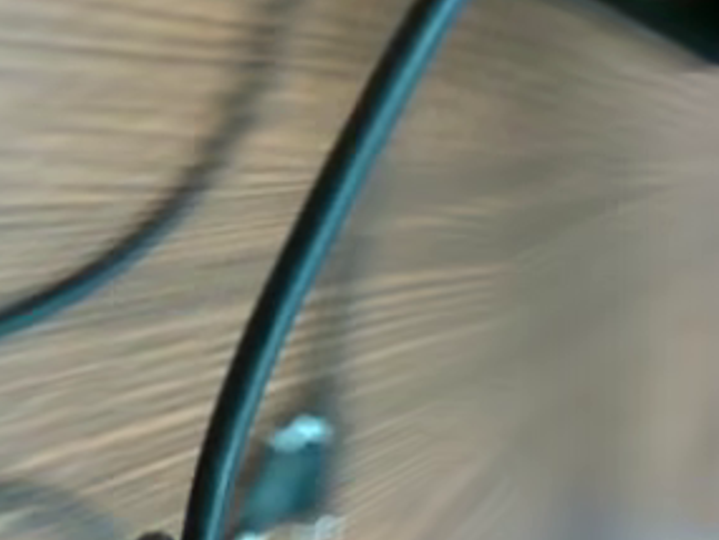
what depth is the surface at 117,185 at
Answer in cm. approx. 15.5cm
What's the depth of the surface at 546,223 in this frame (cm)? approx. 34.8cm
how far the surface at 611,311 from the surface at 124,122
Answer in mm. approx. 324mm
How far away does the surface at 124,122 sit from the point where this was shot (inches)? approx. 6.1in
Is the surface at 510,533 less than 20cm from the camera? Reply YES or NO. NO
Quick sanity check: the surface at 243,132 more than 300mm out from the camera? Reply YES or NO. NO
